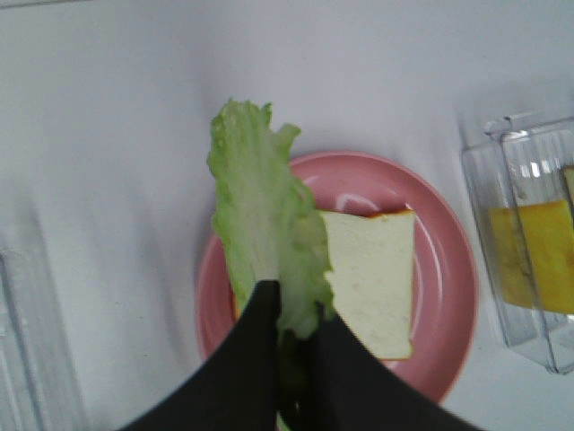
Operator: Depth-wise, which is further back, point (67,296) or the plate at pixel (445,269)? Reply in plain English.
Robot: The plate at pixel (445,269) is more distant.
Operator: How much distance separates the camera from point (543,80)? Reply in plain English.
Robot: The camera is 40.1 centimetres from point (543,80).
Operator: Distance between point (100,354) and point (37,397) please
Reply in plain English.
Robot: approx 4.2 centimetres
